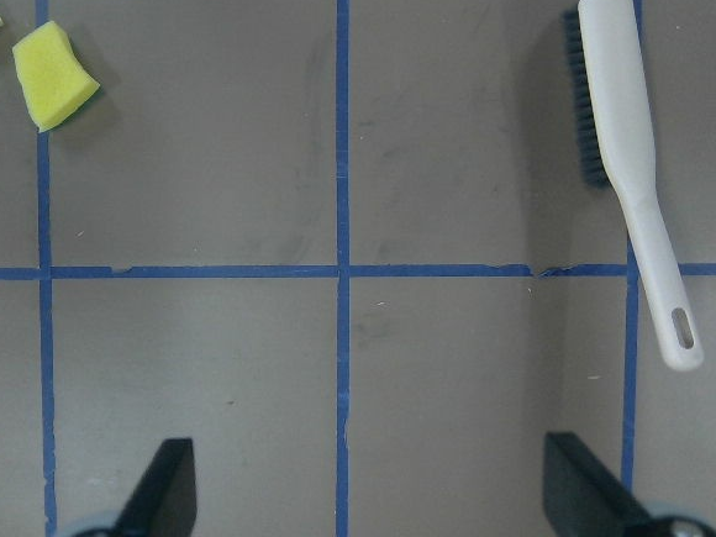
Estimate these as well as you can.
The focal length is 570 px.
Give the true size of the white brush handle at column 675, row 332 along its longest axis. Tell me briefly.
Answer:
About 11.9cm, I think.
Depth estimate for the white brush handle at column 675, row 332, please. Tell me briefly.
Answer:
38.6cm or so.
